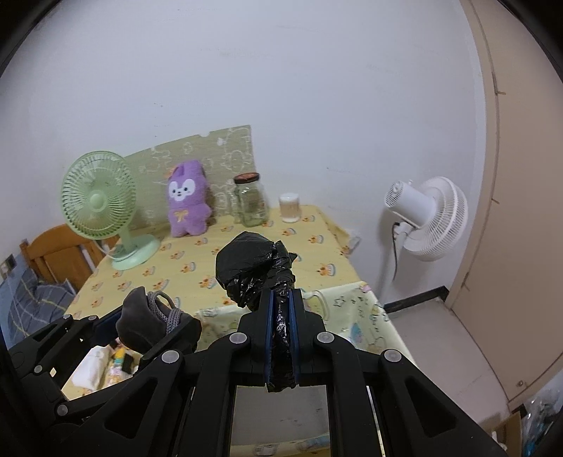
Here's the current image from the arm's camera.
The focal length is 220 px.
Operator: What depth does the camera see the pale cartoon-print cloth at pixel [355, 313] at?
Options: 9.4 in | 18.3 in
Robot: 9.4 in
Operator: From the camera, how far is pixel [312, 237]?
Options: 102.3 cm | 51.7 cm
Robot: 51.7 cm
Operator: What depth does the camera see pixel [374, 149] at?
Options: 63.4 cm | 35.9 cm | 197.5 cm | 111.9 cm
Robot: 63.4 cm
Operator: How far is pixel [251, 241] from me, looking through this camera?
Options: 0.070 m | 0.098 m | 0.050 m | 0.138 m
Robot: 0.138 m
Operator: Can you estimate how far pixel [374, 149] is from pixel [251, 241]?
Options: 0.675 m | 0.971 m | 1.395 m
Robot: 0.675 m
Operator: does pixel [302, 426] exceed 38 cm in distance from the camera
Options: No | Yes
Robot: No
